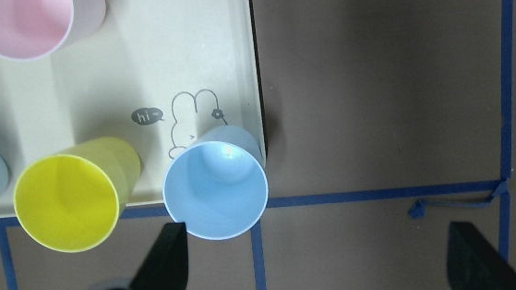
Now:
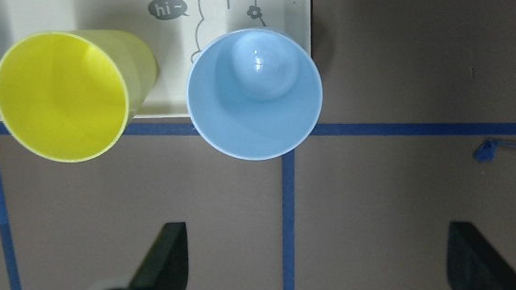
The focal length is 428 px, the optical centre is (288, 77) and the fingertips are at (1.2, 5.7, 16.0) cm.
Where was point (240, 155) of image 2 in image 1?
[211, 237]
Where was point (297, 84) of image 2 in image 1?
[256, 169]
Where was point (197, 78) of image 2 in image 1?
[172, 178]
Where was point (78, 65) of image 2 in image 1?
[77, 171]
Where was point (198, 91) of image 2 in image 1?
[174, 187]
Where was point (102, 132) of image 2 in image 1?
[99, 224]
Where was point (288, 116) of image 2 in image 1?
[248, 199]
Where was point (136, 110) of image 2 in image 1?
[126, 201]
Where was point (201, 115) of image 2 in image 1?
[178, 207]
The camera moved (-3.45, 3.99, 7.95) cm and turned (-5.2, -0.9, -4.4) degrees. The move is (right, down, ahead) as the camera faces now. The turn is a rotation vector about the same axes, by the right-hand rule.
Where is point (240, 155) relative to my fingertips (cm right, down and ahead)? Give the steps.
In image 1: (211, 237)
Lens distortion: small
Without the rotation = (211, 237) rotated by (5.2, 0.9, 4.4) degrees = (210, 188)
Parallax in y = 188 - 155 = 33 px
Pixels from centre = 188 - 77 = 111 px
Depth = (focal length * move down - pixels from centre * move ahead) / parallax = (428 * 3.99 - 111 * 7.95) / 33 = (1707.72 - 882.45) / 33 = 825.27 / 33 = 25.0 cm
Right of the camera = (x - centre x) * depth / focal length = (240 - 288) * 25.0 / 428 = -2.8 cm
Down from the camera = (y - centre y) * depth / focal length = (155 - 77) * 25.0 / 428 = 4.6 cm
Offset = (right, down, depth) - fingertips = (-2.8, 4.6, 25.0) - (1.2, 5.7, 16.0) = (-4.0, -1.1, 9.0) cm
Would closing now pinch that exact spot? no
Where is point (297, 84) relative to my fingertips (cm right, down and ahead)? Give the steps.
In image 1: (256, 169)
Lens distortion: small
Without the rotation = (256, 169) rotated by (5.2, 0.9, 4.4) degrees = (258, 127)
Parallax in y = 127 - 84 = 43 px
Pixels from centre = 127 - 77 = 50 px
Depth = (focal length * move down - pixels from centre * move ahead) / parallax = (428 * 3.99 - 50 * 7.95) / 43 = (1707.72 - 397.5) / 43 = 1310.22 / 43 = 30.5 cm
Right of the camera = (x - centre x) * depth / focal length = (297 - 288) * 30.5 / 428 = 0.6 cm
Down from the camera = (y - centre y) * depth / focal length = (84 - 77) * 30.5 / 428 = 0.5 cm
Offset = (right, down, depth) - fingertips = (0.6, 0.5, 30.5) - (1.2, 5.7, 16.0) = (-0.6, -5.2, 14.5) cm
Would closing now pinch that exact spot? no
